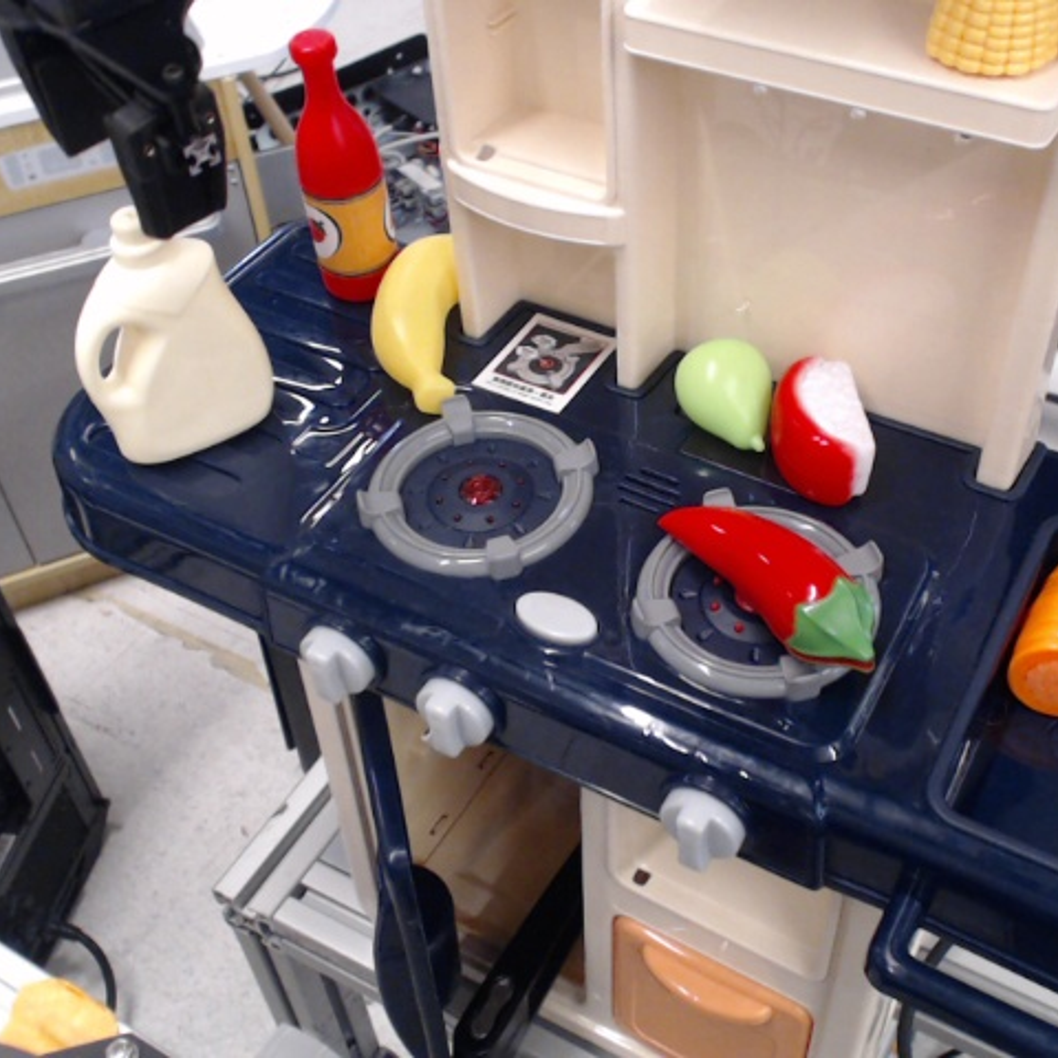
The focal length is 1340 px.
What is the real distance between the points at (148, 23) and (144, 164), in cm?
3.9
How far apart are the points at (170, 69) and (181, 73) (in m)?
0.004
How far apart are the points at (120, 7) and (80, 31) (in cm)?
1.3
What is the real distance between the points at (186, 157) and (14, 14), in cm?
7.8
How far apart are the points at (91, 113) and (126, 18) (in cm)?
7.0
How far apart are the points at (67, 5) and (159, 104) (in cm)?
3.3
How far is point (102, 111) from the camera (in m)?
0.44
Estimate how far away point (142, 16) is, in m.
0.38
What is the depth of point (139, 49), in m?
0.37
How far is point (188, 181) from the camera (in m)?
0.41
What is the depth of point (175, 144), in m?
0.38
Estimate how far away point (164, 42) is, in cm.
37.5
